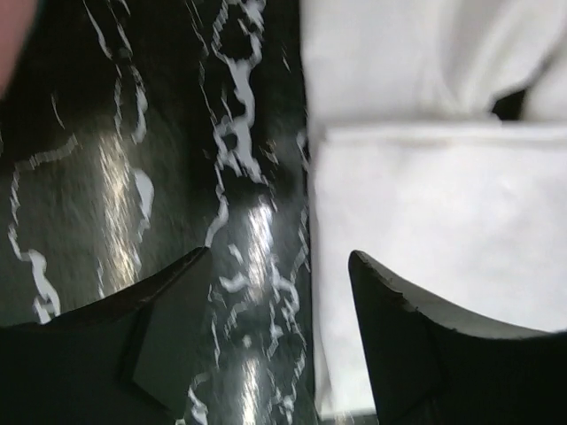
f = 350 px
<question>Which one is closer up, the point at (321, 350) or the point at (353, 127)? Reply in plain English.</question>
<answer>Of the point at (321, 350) and the point at (353, 127), the camera is closer to the point at (353, 127).</answer>
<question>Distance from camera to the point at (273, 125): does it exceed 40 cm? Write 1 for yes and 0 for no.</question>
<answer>0</answer>
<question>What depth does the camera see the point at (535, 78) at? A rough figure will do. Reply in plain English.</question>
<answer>The point at (535, 78) appears at a camera distance of 20 cm.</answer>
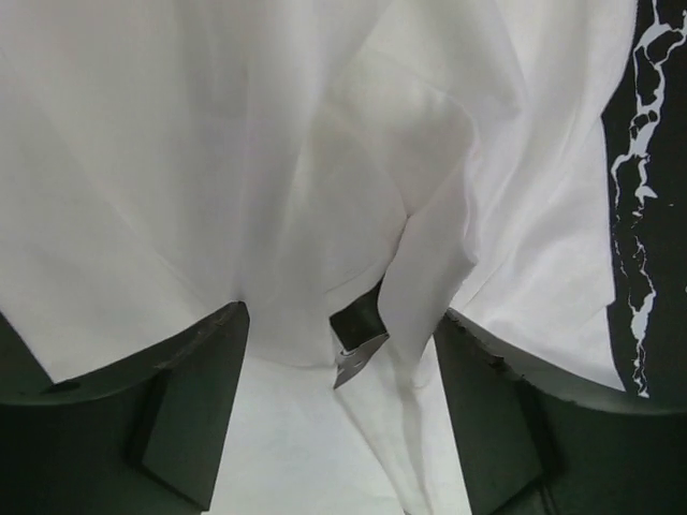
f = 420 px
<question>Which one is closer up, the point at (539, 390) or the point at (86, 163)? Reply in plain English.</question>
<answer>Of the point at (539, 390) and the point at (86, 163), the camera is closer to the point at (539, 390).</answer>
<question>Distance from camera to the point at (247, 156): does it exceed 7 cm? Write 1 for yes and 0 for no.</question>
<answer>1</answer>
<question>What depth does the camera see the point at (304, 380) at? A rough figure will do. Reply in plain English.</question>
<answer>The point at (304, 380) appears at a camera distance of 19 cm.</answer>
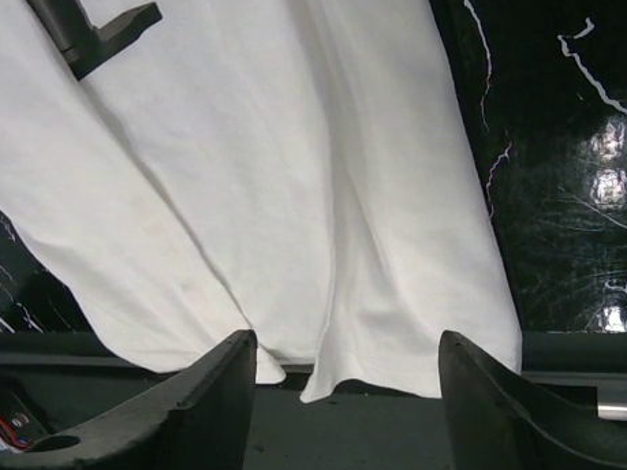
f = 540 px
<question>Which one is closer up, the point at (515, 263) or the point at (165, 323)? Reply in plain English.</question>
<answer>Of the point at (515, 263) and the point at (165, 323), the camera is closer to the point at (515, 263).</answer>
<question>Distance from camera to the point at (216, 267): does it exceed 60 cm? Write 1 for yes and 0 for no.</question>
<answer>0</answer>
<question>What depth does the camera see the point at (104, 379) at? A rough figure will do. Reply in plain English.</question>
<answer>The point at (104, 379) appears at a camera distance of 39 cm.</answer>
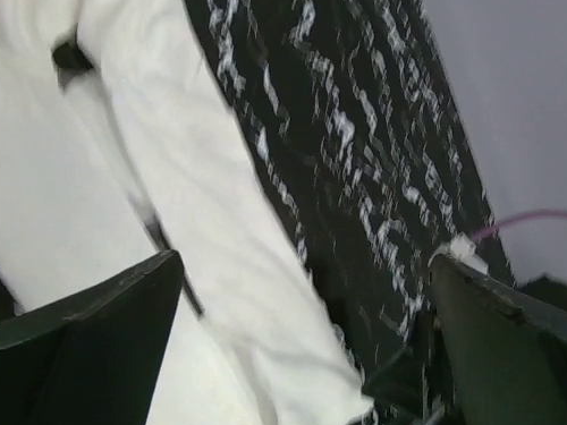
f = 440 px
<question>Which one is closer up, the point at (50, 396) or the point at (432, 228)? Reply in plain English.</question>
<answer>Of the point at (50, 396) and the point at (432, 228), the camera is closer to the point at (50, 396).</answer>
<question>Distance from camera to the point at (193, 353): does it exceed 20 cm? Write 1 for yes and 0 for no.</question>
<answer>1</answer>
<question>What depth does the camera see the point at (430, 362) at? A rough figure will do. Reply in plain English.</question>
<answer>The point at (430, 362) appears at a camera distance of 40 cm.</answer>
